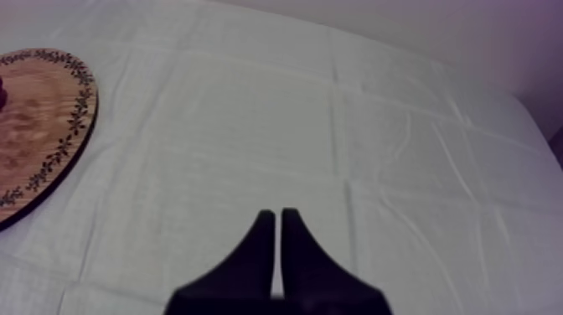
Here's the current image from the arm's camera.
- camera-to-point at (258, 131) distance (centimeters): 37.4
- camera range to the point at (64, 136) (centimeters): 29.6
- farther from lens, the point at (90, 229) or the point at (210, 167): point at (210, 167)
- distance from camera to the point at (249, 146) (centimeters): 35.5
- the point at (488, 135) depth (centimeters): 50.0
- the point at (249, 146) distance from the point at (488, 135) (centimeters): 42.3
